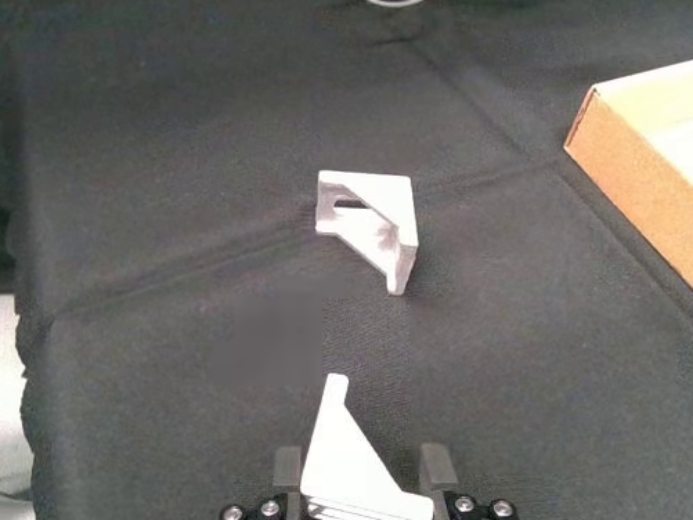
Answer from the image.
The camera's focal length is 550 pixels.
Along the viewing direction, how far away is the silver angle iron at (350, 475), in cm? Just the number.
15

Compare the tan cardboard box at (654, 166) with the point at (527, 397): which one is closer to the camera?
point at (527, 397)

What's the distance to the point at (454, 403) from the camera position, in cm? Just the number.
21

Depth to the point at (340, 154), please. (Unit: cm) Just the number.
29

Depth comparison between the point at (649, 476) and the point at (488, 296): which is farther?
point at (488, 296)

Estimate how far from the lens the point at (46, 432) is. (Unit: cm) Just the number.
20

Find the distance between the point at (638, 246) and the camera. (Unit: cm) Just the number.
27

